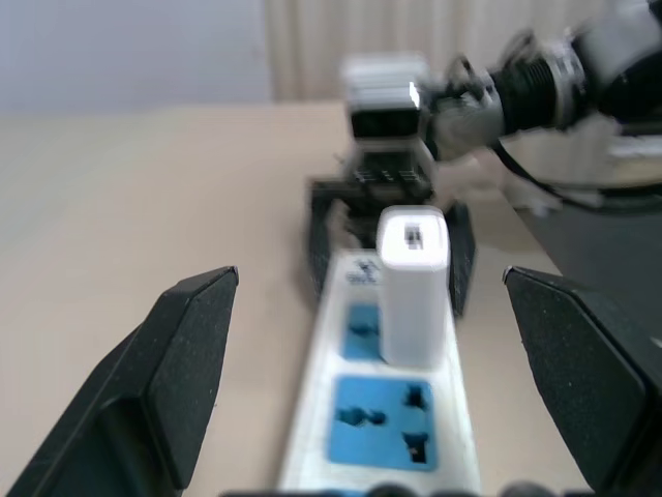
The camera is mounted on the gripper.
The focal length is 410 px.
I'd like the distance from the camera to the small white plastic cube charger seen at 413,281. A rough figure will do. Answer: 131 millimeters
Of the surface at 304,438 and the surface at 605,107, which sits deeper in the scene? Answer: the surface at 605,107
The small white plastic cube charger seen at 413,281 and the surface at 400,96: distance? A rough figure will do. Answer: 119 millimeters
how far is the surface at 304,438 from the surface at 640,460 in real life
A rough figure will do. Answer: 93 millimeters
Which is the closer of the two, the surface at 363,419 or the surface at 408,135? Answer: the surface at 363,419
